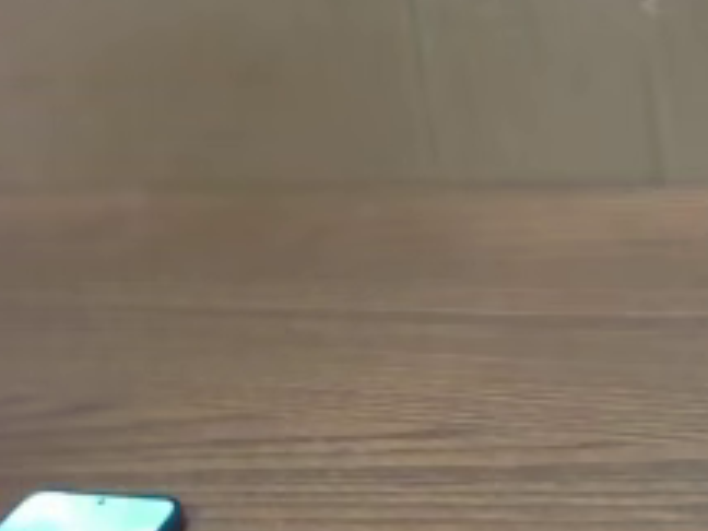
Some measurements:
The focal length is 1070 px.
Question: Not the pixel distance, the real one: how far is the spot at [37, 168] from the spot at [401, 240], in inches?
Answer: about 14.1 in

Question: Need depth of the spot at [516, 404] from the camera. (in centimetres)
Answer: about 46.3 cm

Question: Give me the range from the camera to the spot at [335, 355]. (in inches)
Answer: about 21.3 in

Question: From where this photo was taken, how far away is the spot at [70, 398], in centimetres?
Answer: about 56.8 cm

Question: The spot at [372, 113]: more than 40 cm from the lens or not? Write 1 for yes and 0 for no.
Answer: 1

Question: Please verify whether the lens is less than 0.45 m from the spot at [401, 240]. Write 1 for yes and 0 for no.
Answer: 0

